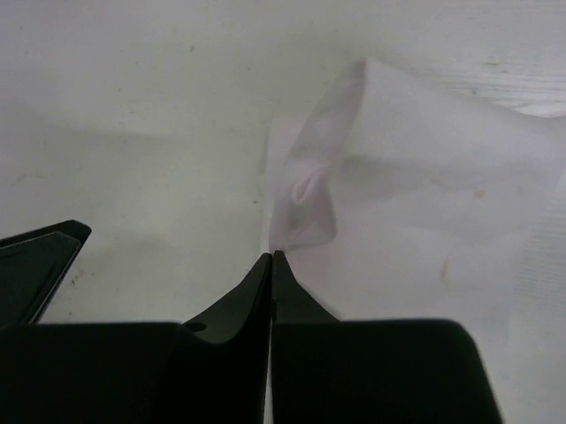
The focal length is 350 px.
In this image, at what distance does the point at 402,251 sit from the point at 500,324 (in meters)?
0.08

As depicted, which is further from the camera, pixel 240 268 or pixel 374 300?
pixel 240 268

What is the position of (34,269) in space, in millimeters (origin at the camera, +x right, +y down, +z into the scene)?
(-119, 26, 164)

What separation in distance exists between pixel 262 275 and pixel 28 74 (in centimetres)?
36.5

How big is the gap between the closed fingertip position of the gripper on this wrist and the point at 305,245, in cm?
12.3

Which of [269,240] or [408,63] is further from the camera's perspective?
[269,240]

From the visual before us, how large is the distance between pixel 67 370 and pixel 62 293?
0.38 m

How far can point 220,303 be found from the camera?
0.09 metres

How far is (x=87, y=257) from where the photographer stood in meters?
0.33

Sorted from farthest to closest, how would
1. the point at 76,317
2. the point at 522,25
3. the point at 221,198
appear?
the point at 76,317
the point at 221,198
the point at 522,25

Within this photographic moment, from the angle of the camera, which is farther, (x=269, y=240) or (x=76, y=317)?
(x=76, y=317)

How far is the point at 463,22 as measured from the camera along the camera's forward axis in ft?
0.75

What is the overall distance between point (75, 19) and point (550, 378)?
47.9 cm

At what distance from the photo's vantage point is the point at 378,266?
255 mm

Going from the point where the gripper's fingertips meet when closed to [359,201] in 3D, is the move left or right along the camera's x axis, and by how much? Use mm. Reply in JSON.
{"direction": "right", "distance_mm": 60}

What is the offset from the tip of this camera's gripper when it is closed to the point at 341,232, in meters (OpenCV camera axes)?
(0.048, -0.006, 0.112)

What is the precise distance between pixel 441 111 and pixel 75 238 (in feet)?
0.79

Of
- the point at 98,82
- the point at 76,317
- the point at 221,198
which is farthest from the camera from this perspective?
the point at 76,317

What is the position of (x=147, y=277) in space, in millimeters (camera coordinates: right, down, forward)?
(-125, 57, 316)

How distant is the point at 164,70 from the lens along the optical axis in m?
0.29

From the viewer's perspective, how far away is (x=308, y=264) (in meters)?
0.27

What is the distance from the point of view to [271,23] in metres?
0.27

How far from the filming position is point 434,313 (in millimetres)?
248

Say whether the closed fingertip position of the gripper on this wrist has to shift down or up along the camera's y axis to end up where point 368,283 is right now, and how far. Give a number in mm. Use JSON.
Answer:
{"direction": "down", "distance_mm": 31}

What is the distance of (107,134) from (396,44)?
0.26 meters

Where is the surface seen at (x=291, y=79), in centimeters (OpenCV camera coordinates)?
(0.5, -10.4, 26.4)

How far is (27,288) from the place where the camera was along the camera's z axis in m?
0.16
